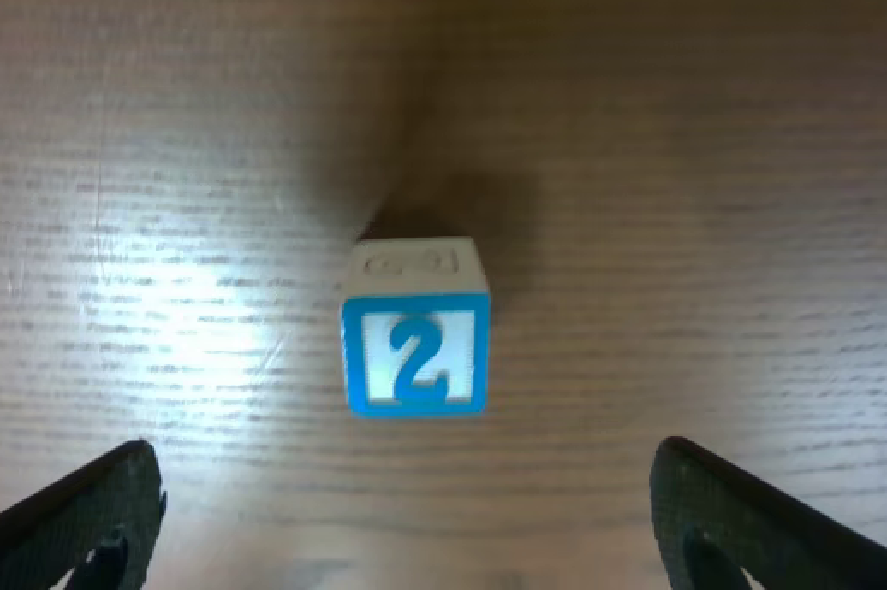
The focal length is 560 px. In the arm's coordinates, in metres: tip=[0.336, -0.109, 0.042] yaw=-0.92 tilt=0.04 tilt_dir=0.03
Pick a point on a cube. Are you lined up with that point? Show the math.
Cube: pixel (415, 308)
Going straight down, the gripper lands at: (394, 396)
Gap right in the image: about 0.004 m
Gap up in the image: about 0.021 m
Image right, in the arm's axes = (cos(yaw), sin(yaw)) = (cos(-0.92), sin(-0.92)) = (0.606, -0.796)
Image up, in the arm's axes = (-sin(yaw), cos(yaw)) = (0.796, 0.606)
Move = gap right * image right + gap up * image up = 0.004 * (0.606, -0.796) + 0.021 * (0.796, 0.606) = (0.019, 0.010) m
New position = tip + move = (0.336, -0.109) + (0.019, 0.010) = (0.355, -0.099) m
Distance to move = sqrt(0.019^2 + 0.010^2) = 0.021 m
Lined up (within 0.02 m)? 0.021 >= 0.02, so no
